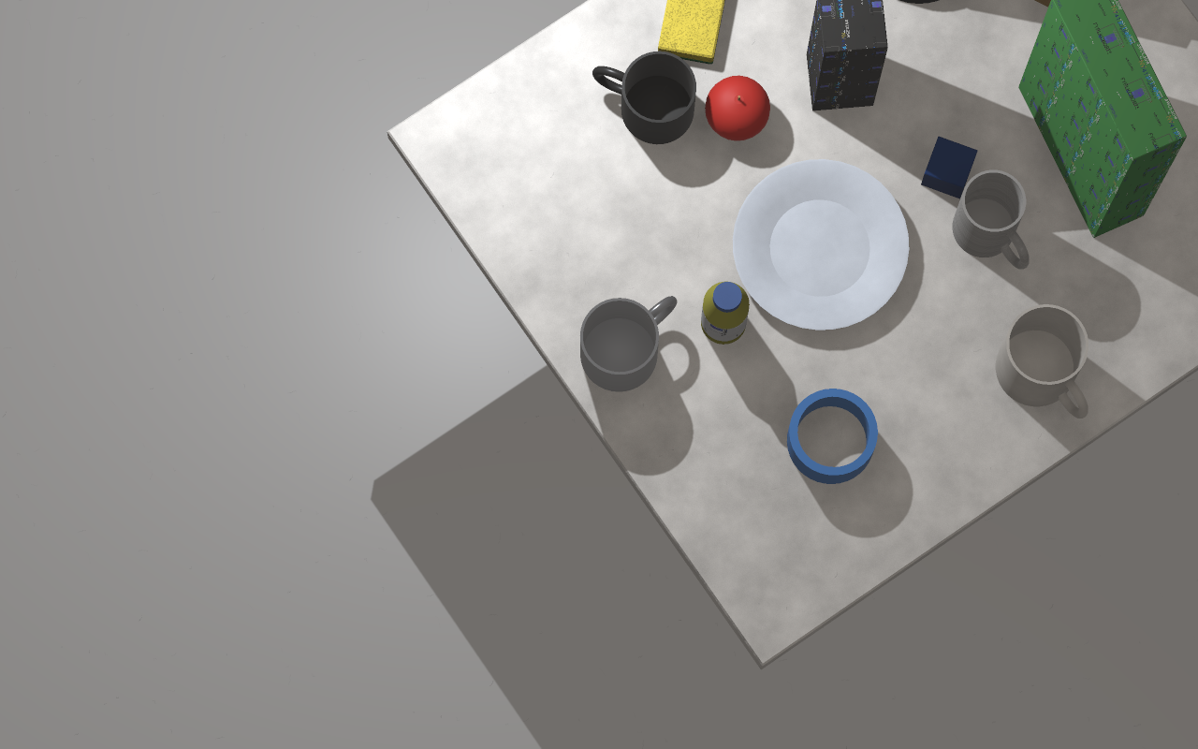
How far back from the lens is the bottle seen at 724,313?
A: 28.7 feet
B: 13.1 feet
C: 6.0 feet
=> B: 13.1 feet
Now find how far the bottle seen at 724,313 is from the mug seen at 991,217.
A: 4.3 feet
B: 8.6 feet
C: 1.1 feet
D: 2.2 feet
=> C: 1.1 feet
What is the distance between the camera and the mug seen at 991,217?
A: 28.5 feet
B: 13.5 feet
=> B: 13.5 feet
